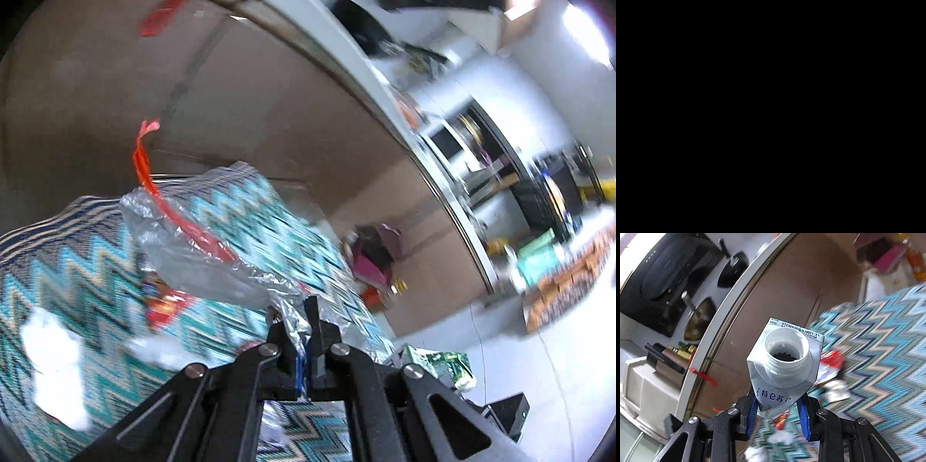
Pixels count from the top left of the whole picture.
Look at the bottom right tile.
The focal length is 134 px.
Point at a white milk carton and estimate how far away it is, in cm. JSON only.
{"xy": [785, 364], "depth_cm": 6.7}
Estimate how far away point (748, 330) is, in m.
0.547
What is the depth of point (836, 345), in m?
0.322
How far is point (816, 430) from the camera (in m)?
0.067
